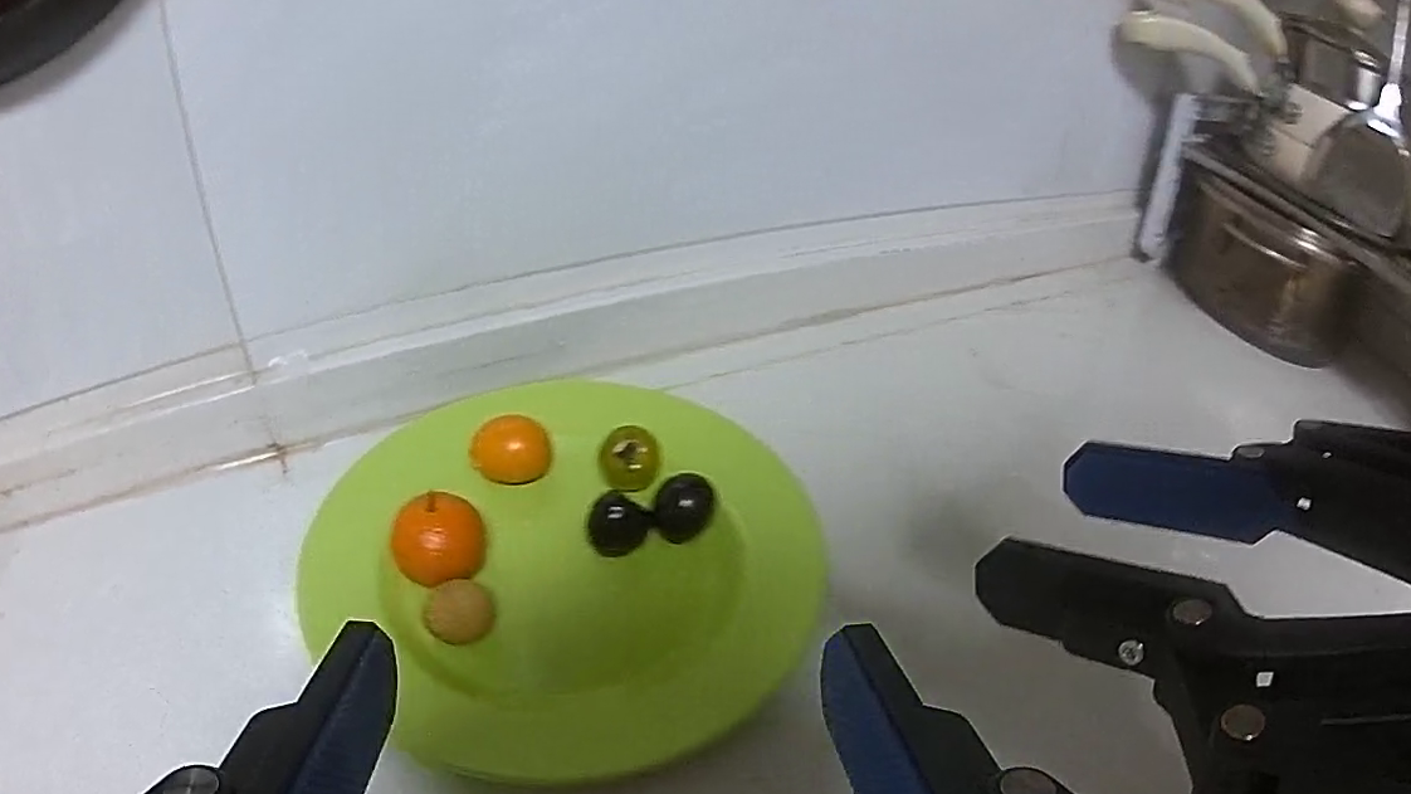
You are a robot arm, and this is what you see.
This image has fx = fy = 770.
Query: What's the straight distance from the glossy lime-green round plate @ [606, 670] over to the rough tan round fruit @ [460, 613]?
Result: About 5.9 centimetres, straight-line.
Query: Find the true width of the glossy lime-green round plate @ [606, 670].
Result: About 21.3 centimetres.
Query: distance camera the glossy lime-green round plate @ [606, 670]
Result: Approximately 28.2 centimetres.
